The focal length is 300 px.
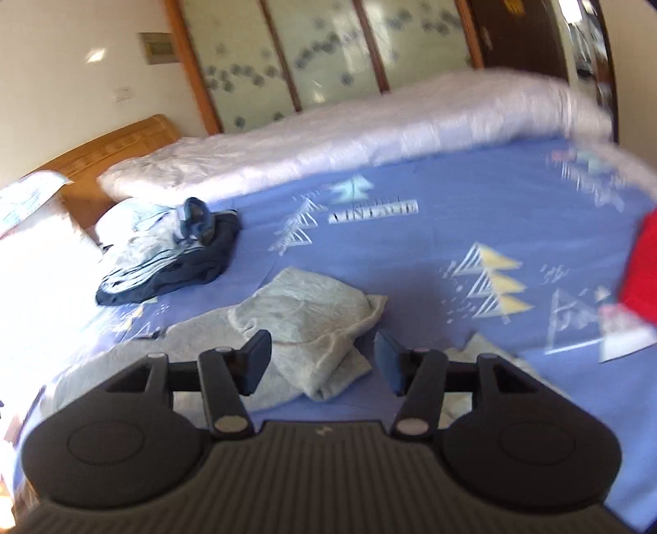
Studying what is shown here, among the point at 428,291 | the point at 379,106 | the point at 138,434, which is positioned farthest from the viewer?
the point at 379,106

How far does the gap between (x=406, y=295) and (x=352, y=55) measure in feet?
6.875

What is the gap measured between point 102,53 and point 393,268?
2071 millimetres

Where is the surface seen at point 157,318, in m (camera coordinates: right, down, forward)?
(-0.274, 0.094, 0.462)

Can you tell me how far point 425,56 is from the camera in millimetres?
1677

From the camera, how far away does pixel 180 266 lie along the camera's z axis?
0.532 meters

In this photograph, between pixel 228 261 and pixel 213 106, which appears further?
pixel 213 106

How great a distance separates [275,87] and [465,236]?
2127 millimetres

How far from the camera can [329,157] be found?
0.809 m

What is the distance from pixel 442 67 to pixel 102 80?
2207mm

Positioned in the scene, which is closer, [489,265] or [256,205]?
[489,265]

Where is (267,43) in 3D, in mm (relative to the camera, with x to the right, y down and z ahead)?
(-389, -1624, 1825)

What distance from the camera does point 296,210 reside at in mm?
665

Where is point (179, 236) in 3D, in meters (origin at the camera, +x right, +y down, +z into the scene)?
(-0.275, -0.052, 0.560)

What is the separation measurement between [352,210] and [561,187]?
41.5cm

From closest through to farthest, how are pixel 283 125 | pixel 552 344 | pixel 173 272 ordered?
1. pixel 552 344
2. pixel 173 272
3. pixel 283 125

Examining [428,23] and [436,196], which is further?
[428,23]

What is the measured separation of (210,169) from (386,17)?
164.3 cm

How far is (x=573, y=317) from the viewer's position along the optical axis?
8.93 inches

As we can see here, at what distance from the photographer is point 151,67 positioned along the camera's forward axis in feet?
5.272

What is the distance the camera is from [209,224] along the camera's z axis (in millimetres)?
610

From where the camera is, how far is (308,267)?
456 millimetres

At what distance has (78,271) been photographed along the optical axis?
0.789 metres
